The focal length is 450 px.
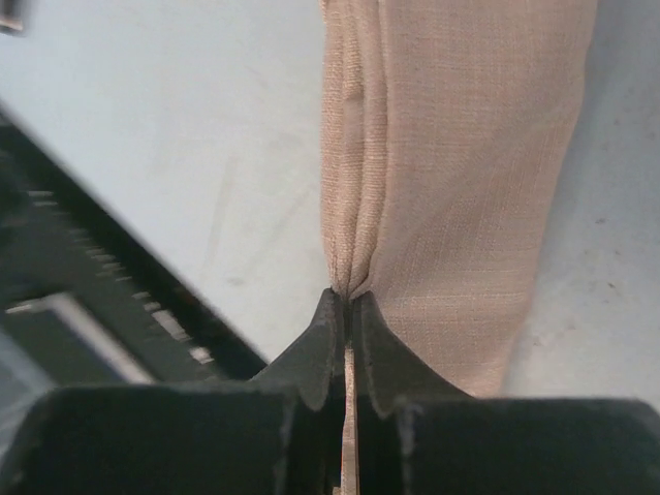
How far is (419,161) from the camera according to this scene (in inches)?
5.02

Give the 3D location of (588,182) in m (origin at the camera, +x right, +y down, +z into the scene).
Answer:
(0.092, -0.023, 0.152)

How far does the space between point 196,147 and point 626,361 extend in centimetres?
20.2

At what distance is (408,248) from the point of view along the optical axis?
0.467ft

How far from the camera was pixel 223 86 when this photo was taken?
19.0cm

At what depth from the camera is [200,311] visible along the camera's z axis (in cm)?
24.0

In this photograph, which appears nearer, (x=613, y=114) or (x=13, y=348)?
(x=613, y=114)

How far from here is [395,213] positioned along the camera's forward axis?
0.130m

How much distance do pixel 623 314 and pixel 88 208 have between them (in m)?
0.257

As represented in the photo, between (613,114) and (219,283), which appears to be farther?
(219,283)

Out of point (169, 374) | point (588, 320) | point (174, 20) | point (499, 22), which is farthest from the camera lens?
point (169, 374)

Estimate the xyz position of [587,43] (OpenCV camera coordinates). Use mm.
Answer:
(80, -63, 133)

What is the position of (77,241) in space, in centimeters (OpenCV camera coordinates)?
(-13.8, -0.3, 25.1)

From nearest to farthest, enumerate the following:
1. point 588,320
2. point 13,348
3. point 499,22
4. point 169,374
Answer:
1. point 499,22
2. point 588,320
3. point 169,374
4. point 13,348

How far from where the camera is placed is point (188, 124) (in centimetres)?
20.2

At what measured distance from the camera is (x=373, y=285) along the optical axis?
0.456 feet

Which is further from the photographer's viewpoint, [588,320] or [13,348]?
[13,348]

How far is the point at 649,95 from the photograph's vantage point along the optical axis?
13.8cm

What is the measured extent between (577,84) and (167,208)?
0.599 feet

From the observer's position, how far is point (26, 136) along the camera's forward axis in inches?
9.42

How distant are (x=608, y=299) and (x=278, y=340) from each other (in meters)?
0.148

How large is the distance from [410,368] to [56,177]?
233 mm

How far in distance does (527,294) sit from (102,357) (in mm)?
243
